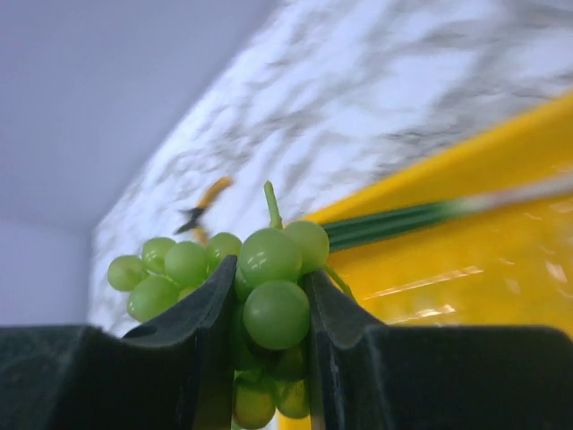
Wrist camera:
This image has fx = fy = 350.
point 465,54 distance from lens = 31.2 centimetres
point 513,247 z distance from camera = 24.7 centimetres
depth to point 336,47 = 43.9 centimetres
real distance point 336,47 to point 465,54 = 17.4 centimetres
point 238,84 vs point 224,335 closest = point 224,335
